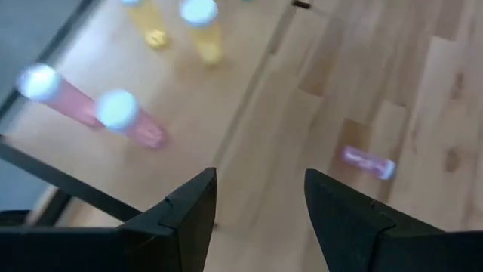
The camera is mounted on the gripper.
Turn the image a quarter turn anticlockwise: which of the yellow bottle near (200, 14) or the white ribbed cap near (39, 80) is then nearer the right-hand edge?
the white ribbed cap
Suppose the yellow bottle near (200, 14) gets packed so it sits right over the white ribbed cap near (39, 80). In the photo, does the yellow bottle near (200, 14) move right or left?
left
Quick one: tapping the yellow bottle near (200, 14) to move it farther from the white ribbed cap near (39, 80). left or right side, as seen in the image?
left
